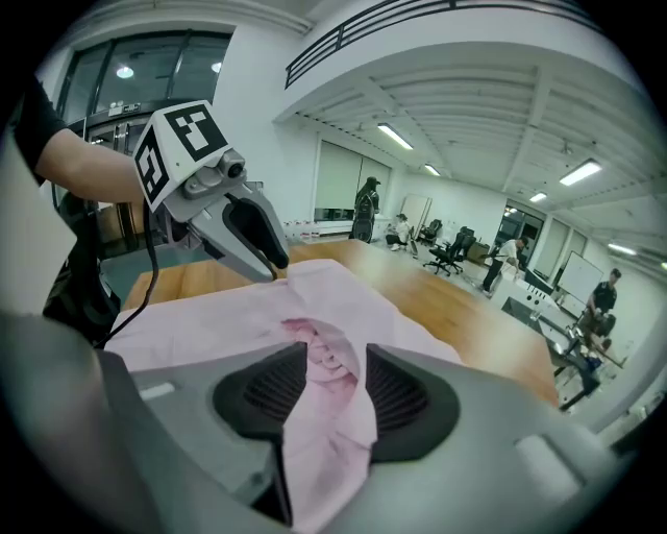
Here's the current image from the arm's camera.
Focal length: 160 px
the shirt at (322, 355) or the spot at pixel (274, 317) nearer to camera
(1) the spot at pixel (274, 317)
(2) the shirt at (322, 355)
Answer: (2) the shirt at (322, 355)
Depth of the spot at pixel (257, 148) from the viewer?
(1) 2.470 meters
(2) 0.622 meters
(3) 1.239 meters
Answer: (1) 2.470 meters
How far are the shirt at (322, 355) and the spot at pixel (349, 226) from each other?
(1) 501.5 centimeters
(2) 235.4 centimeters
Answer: (1) 501.5 centimeters
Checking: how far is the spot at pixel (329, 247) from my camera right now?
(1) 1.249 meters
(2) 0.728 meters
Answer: (2) 0.728 meters
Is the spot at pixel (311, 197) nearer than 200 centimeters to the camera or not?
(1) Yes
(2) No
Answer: (2) No
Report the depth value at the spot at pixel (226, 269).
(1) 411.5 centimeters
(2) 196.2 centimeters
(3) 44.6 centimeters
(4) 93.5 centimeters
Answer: (3) 44.6 centimeters
